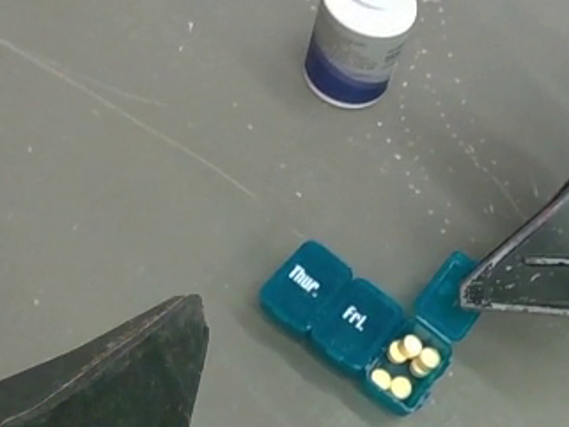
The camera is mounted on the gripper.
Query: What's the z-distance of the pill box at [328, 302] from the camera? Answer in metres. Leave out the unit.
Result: 0.312
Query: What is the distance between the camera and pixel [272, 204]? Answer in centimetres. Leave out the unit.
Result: 36.2
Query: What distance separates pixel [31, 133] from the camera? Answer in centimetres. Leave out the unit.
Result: 36.4
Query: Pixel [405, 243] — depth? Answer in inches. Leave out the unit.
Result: 14.2
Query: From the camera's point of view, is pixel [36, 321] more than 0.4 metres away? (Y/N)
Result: N
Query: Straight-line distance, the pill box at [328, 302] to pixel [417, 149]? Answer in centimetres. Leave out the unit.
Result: 12.6
